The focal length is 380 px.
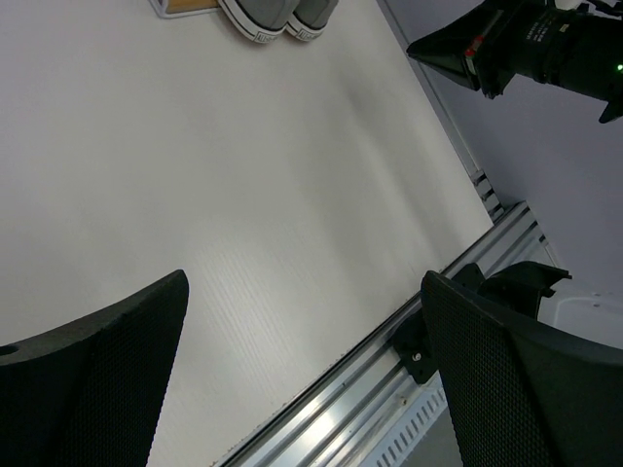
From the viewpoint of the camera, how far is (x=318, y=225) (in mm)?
447

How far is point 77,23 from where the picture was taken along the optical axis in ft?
1.176

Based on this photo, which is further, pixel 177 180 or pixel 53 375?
pixel 177 180

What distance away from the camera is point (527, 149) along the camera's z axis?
25.08 inches

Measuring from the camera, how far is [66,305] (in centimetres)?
30.1

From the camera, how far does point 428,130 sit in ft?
1.966

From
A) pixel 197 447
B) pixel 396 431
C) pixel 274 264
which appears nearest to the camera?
pixel 197 447

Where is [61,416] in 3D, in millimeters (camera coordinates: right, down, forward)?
(-48, 35, 73)

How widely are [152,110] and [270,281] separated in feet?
0.682

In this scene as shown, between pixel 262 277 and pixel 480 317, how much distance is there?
1.018 ft

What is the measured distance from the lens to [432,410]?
0.468 meters

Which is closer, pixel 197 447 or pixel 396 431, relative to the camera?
pixel 197 447

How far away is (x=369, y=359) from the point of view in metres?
0.439

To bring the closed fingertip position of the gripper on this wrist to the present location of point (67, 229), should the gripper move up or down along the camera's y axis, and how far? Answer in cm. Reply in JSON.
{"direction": "up", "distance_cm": 2.4}

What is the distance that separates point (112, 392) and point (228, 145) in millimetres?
350

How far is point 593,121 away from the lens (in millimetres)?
556

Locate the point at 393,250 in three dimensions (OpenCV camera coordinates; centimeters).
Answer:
(10.6, 1.9, 49.9)

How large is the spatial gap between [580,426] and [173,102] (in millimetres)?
412

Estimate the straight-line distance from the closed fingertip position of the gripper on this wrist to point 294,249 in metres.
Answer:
0.274

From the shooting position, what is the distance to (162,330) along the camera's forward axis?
123 millimetres

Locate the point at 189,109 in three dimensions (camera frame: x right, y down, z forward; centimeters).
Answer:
(-12.8, -13.2, 39.7)

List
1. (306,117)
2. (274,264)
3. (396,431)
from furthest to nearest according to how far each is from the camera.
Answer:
(306,117) > (396,431) > (274,264)

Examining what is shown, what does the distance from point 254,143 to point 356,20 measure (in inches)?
11.64

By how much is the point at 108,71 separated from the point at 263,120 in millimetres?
162

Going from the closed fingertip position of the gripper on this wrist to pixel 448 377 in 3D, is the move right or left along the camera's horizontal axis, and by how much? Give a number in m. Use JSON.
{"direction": "right", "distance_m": 0.047}

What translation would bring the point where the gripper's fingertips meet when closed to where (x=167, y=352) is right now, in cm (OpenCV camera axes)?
(-4.5, 2.1, -2.2)

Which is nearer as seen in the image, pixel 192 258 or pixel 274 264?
pixel 192 258
